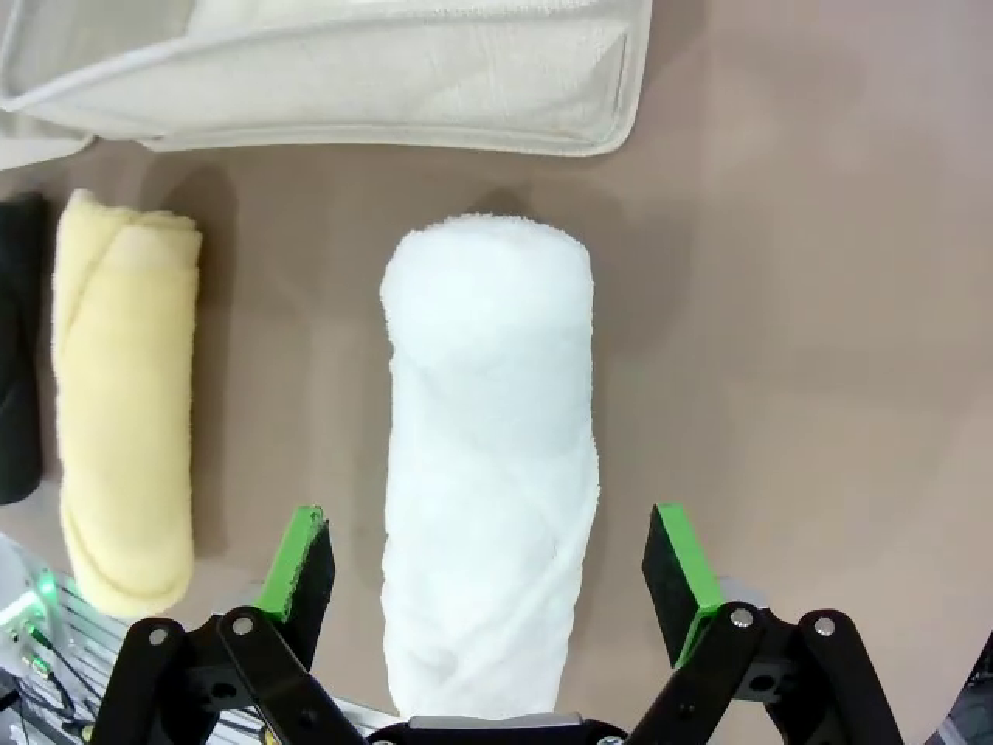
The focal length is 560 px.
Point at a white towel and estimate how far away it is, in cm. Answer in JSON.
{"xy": [489, 467], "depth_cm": 18.3}
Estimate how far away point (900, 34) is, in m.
0.190
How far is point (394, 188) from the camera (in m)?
0.246
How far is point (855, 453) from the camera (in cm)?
22.8
